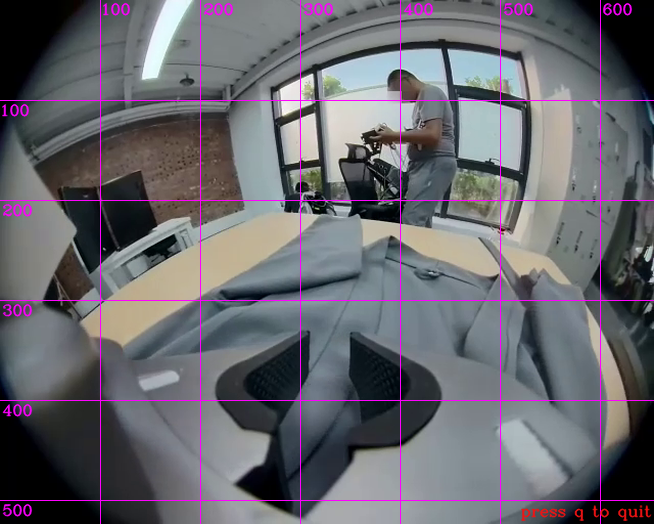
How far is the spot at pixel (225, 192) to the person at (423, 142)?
11.0ft
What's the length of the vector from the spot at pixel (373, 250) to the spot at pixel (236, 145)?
11.8ft
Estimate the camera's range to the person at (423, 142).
2.3ft
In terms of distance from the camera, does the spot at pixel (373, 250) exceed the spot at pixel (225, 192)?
no
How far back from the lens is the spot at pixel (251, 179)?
8.4ft
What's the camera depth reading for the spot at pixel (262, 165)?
7.5ft
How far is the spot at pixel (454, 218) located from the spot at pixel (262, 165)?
9.8ft
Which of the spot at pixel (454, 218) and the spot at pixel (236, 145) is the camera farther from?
the spot at pixel (236, 145)
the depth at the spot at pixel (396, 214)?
3.7ft
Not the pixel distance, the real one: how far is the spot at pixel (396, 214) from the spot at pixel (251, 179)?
9.1ft
